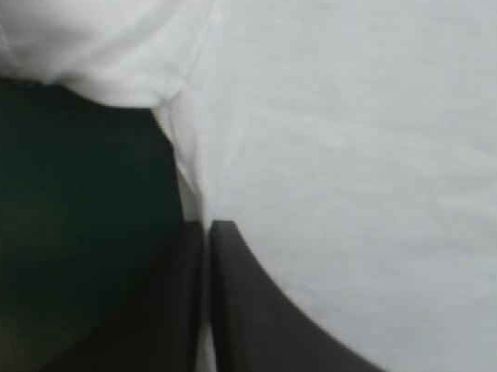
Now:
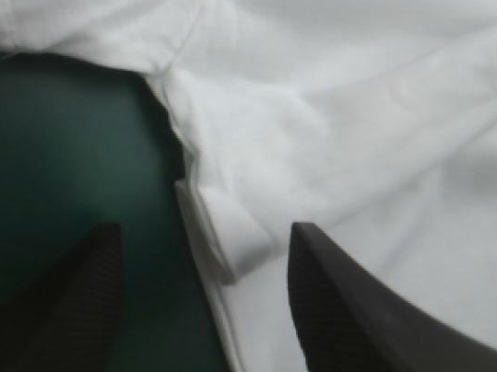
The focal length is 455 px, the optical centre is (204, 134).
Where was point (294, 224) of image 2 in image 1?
on the gripper
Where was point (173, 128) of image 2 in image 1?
moved
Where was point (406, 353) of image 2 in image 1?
on the gripper
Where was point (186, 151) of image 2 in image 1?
moved
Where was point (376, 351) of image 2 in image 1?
on the gripper
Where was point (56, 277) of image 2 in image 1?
on the gripper
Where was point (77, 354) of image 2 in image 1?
on the gripper
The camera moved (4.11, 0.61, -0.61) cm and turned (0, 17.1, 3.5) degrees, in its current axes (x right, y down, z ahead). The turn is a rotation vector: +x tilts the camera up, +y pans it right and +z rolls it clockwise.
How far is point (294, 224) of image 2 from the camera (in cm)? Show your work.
In image 1: it moves with the camera, so can't triangulate
Depth ≈ 11.6 cm
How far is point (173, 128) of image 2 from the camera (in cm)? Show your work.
In image 1: it moved, so can't triangulate
Depth ≈ 13.3 cm
